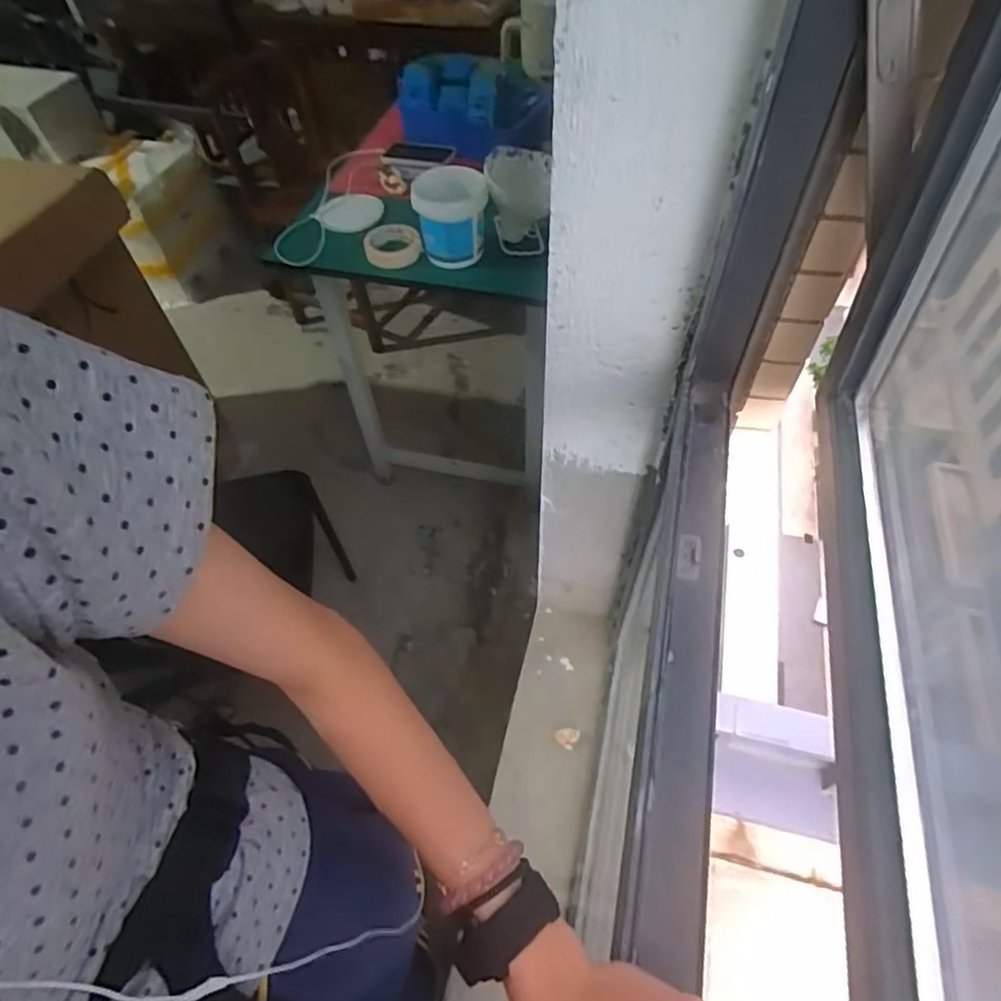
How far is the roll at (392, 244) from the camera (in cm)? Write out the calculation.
Edge pixels: (363, 247), (422, 247)
Real span ≈ 11.4 cm
Span in the image = 422 - 363 = 59 px
Focal length ≈ 610 px
Depth = focal length · real span / span in the image = 610 · 11.4 / 59 = 117.9 cm
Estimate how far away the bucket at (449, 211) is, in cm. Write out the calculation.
Edge pixels: (451, 164), (451, 270)
Real span ≈ 19.4 cm
Span in the image = 270 - 164 = 106 px
Depth = focal length · real span / span in the image = 610 · 19.4 / 106 = 111.6 cm
